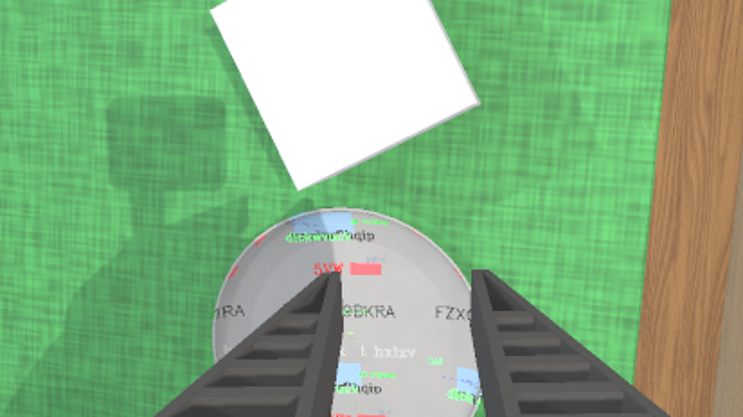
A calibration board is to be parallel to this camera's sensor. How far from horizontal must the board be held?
16°
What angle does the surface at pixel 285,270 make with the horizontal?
2°
